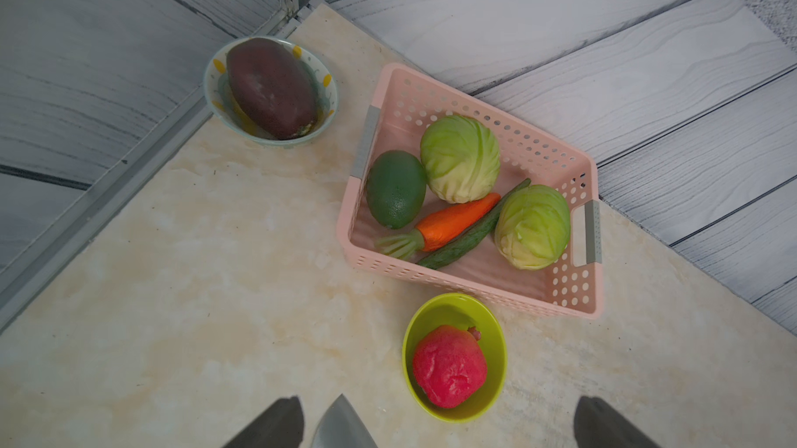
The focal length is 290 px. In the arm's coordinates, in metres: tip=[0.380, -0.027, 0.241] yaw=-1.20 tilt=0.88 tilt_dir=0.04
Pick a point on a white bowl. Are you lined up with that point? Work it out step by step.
White bowl: at (213, 75)
Going straight down, the gripper lands at: (345, 367)
Gap right in the image ~ -0.149 m
Gap up in the image ~ 0.245 m
Image right, in the arm's axes = (cos(yaw), sin(yaw)) = (cos(-1.20), sin(-1.20)) = (0.362, -0.932)
Image up, in the arm's axes = (-sin(yaw), cos(yaw)) = (0.932, 0.362)
Move = gap right * image right + gap up * image up = -0.149 * (0.362, -0.932) + 0.245 * (0.932, 0.362) = (0.174, 0.228) m
Target = tip + move = (0.380, -0.027) + (0.174, 0.228) = (0.554, 0.201) m
Length of the move = sqrt(0.174**2 + 0.228**2) = 0.287 m
Lined up (within 0.02 m)? 0.287 >= 0.02, so no
